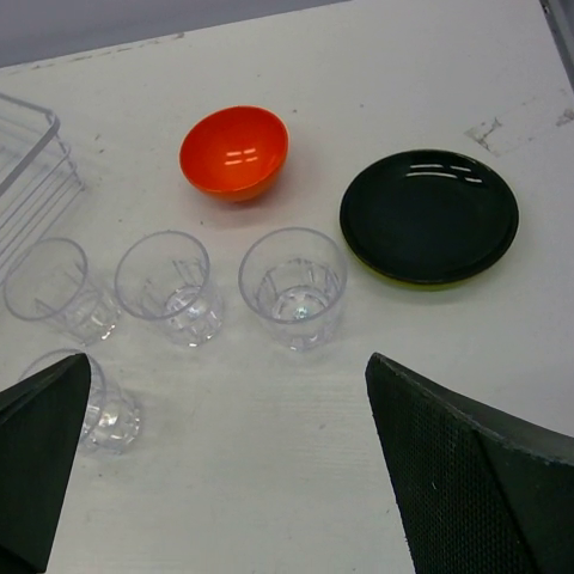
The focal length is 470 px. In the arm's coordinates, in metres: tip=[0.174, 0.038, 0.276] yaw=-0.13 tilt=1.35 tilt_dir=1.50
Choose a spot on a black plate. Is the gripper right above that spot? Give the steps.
Black plate: at (429, 215)
Where the gripper would land: (304, 459)
Error right in the image: about 0.130 m
Error up in the image: about 0.205 m
Image right, in the arm's axes = (cos(yaw), sin(yaw)) = (cos(-0.13), sin(-0.13)) = (0.992, -0.130)
Image up, in the arm's axes = (-sin(yaw), cos(yaw)) = (0.130, 0.992)
Move = error right * image right + error up * image up = 0.130 * (0.992, -0.130) + 0.205 * (0.130, 0.992) = (0.156, 0.186) m
New position = tip + move = (0.174, 0.038) + (0.156, 0.186) = (0.330, 0.224) m
Length of the move = sqrt(0.156^2 + 0.186^2) = 0.243 m
Lined up (within 0.02 m)? 0.243 >= 0.02, so no
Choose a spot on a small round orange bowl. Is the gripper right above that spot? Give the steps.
Small round orange bowl: at (233, 154)
Where the gripper would land: (304, 459)
Error right in the image: about -0.052 m
Error up in the image: about 0.307 m
Image right, in the arm's axes = (cos(yaw), sin(yaw)) = (cos(-0.13), sin(-0.13)) = (0.992, -0.130)
Image up, in the arm's axes = (-sin(yaw), cos(yaw)) = (0.130, 0.992)
Move = error right * image right + error up * image up = -0.052 * (0.992, -0.130) + 0.307 * (0.130, 0.992) = (-0.012, 0.311) m
New position = tip + move = (0.174, 0.038) + (-0.012, 0.311) = (0.162, 0.349) m
Length of the move = sqrt((-0.012)^2 + 0.311^2) = 0.311 m
Lined up (within 0.02 m)? 0.311 >= 0.02, so no
